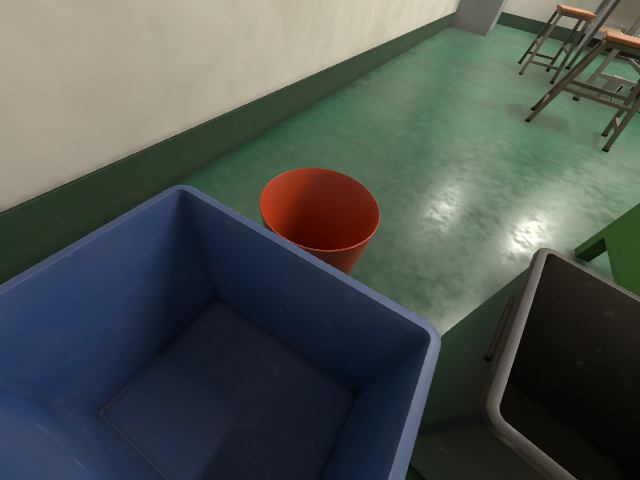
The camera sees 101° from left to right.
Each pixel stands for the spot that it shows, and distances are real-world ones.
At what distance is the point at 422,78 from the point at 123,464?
2289mm

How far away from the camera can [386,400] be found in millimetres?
316

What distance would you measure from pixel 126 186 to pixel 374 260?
0.701m

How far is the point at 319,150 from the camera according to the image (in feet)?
3.546

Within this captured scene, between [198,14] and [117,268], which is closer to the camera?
[117,268]

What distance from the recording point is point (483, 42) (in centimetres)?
295.9

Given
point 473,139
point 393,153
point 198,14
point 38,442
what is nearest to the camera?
point 38,442

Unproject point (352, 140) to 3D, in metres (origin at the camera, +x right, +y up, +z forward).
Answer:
(0.143, 0.438, 1.169)

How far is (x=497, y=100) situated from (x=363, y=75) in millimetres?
914

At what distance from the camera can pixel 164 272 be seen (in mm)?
430

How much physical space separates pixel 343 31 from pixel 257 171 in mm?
905

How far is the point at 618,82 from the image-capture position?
6.054 feet

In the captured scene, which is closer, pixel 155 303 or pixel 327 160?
pixel 155 303

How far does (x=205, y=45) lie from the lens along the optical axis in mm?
722

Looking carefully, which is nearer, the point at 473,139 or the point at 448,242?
the point at 448,242

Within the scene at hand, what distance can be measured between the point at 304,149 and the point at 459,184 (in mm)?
636

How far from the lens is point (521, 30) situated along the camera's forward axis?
12.843ft

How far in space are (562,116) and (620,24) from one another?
11.490 feet

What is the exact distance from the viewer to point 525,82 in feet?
7.040

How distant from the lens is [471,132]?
1.391 metres

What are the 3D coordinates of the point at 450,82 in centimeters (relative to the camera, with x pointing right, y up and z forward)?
(92.5, 111.6, 188.2)

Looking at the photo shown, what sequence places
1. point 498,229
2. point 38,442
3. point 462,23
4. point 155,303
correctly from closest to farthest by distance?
point 38,442 < point 155,303 < point 498,229 < point 462,23

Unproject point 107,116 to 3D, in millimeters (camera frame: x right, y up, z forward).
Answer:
(-482, 280, 603)
